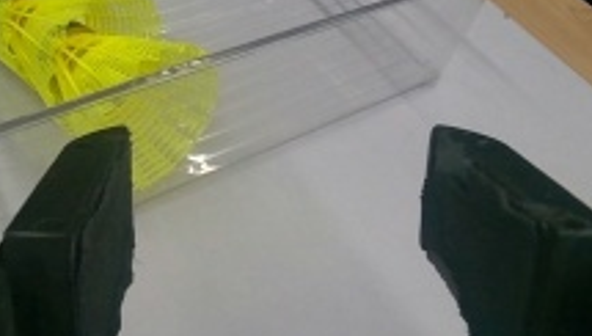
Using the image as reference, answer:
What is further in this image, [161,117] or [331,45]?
[331,45]

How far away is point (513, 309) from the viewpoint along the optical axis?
78 mm

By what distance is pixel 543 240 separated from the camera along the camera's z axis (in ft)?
0.24

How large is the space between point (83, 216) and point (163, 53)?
0.16 m

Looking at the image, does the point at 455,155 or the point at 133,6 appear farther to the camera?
the point at 133,6

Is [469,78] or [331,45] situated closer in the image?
[331,45]

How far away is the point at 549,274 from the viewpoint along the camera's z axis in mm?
73

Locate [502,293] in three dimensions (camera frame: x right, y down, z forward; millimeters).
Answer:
(26, 16, 80)

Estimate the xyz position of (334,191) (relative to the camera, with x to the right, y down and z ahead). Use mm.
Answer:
(16, 10, 269)

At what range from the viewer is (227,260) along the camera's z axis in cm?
23.8

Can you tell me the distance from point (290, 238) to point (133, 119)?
8.8 cm

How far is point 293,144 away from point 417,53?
2.85 inches

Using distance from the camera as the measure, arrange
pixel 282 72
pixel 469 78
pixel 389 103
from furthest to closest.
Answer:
pixel 469 78 > pixel 389 103 > pixel 282 72

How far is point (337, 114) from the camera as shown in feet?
0.94

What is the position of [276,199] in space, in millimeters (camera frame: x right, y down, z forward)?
(-9, 13, 259)

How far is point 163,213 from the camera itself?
0.797ft

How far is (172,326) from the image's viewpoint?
0.22 meters

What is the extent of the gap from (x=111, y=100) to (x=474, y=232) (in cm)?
12.5

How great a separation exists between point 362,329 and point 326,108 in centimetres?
9.7

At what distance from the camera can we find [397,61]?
280mm

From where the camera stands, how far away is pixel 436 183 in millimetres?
95

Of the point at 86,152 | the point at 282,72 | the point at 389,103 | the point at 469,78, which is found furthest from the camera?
the point at 469,78

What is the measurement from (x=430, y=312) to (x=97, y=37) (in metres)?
0.17
